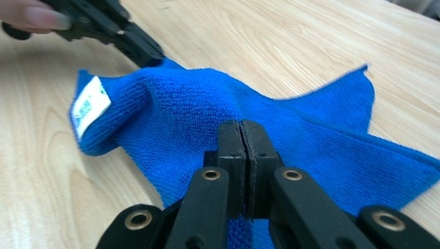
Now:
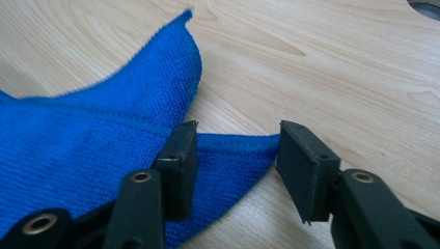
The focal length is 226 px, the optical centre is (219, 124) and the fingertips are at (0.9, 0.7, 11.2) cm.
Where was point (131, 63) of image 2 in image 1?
[322, 89]
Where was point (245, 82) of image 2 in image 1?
[400, 125]
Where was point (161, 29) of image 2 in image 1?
[348, 73]
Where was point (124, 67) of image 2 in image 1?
[317, 91]
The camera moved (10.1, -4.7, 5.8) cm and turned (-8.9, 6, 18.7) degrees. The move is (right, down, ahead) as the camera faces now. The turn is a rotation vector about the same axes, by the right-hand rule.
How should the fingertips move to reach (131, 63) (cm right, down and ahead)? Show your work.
In image 1: (322, 89)
Lens distortion: small
With the camera's turn undone = (322, 89) rotated by (8.9, -6, -18.7) degrees = (277, 26)
Shift in x = 277 − 131 = 146 px
Pixels from centre = 277 − 219 = 58 px
Depth = (focal length × move right − pixels from centre × move ahead) ÷ shift = (226 × 10.1 − 58 × 5.8) ÷ 146 = (2282.6 − 336.4) ÷ 146 = 1946.2 ÷ 146 = 13.3 cm
Right of the camera = (x − centre x) × depth ÷ focal length = (131 − 219) × 13.3 ÷ 226 = -5.2 cm
Down from the camera = (y − centre y) × depth ÷ focal length = (63 − 124) × 13.3 ÷ 226 = -3.6 cm
Offset = (right, down, depth) − fingertips = (-5.2, -3.6, 13.3) − (0.9, 0.7, 11.2) = (-6.1, -4.3, 2.1) cm
Between the fingers? no
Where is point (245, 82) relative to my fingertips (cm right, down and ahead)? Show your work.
In image 1: (400, 125)
Lens distortion: small
With the camera's turn undone = (400, 125) rotated by (8.9, -6, -18.7) degrees = (355, 39)
Shift in x = 355 − 245 = 110 px
Pixels from centre = 355 − 219 = 136 px
Depth = (focal length × move right − pixels from centre × move ahead) ÷ shift = (226 × 10.1 − 136 × 5.8) ÷ 110 = (2282.6 − 788.8) ÷ 110 = 1493.8 ÷ 110 = 13.6 cm
Right of the camera = (x − centre x) × depth ÷ focal length = (245 − 219) × 13.6 ÷ 226 = 1.6 cm
Down from the camera = (y − centre y) × depth ÷ focal length = (82 − 124) × 13.6 ÷ 226 = -2.5 cm
Offset = (right, down, depth) − fingertips = (1.6, -2.5, 13.6) − (0.9, 0.7, 11.2) = (0.7, -3.2, 2.4) cm
Between the fingers? no
